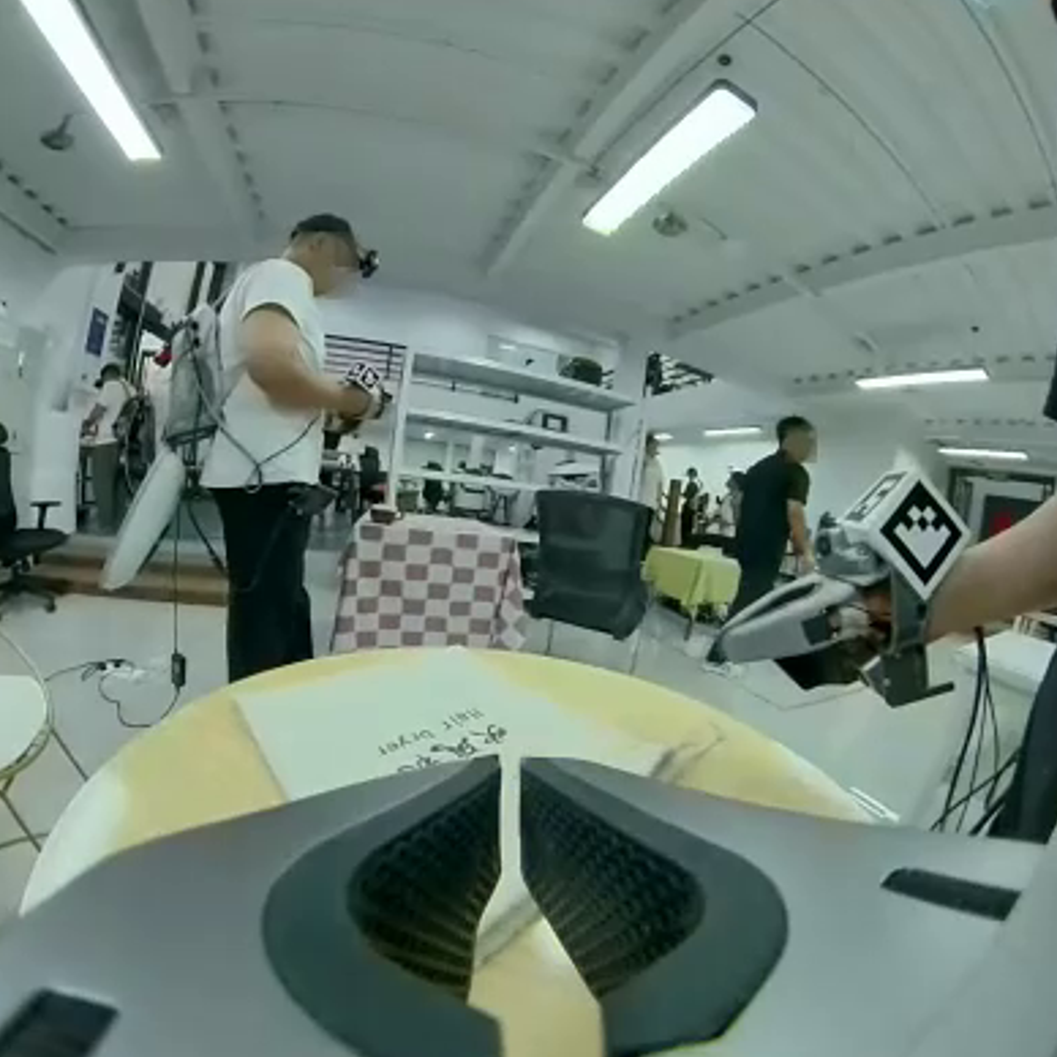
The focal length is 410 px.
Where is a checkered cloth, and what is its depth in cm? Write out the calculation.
Pixel: (415, 584)
Edge pixels: (344, 585), (521, 585)
Size in the image = 521 − 344 = 177 px
Actual size ≈ 67.8 cm
Distance from the camera = focal length × actual size / size in the image = 410 × 67.8 / 177 = 157.1 cm
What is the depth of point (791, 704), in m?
2.13
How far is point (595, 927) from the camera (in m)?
0.07
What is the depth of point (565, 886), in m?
0.09
